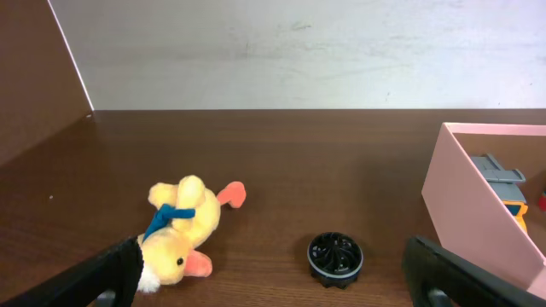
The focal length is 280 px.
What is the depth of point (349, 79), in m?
0.575
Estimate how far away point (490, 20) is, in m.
0.487
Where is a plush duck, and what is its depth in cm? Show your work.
Location: (186, 203)
Opposite edges: (176, 283), (200, 180)
Size in pixels = √((200 − 176)² + (283 − 180)²) = 106 px
Actual size ≈ 9.7 cm
Distance from the camera = focal length × actual size / size in pixels = 280 × 9.7 / 106 = 25.6 cm
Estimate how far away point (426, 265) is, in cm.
8.1
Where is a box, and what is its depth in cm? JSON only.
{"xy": [480, 233], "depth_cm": 21.8}
